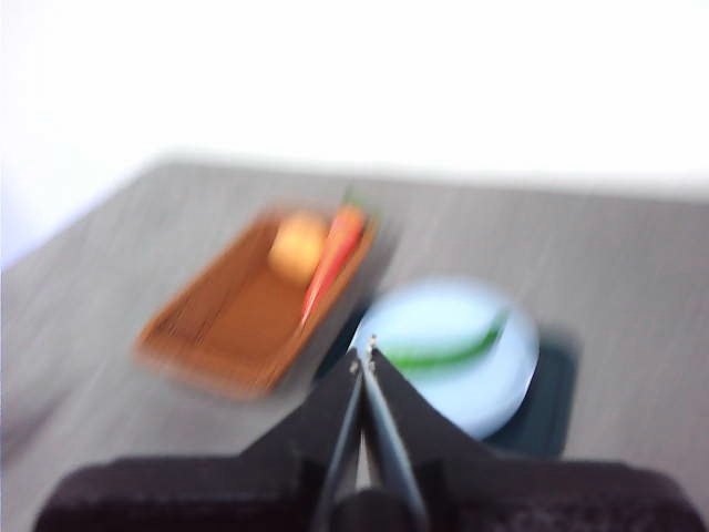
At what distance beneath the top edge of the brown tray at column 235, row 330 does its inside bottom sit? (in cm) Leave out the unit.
5
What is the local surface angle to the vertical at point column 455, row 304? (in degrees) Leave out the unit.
61
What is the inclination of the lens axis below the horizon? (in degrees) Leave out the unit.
39
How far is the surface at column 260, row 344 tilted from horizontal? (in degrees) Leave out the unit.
1
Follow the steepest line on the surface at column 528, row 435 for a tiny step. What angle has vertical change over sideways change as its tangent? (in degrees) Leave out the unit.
2
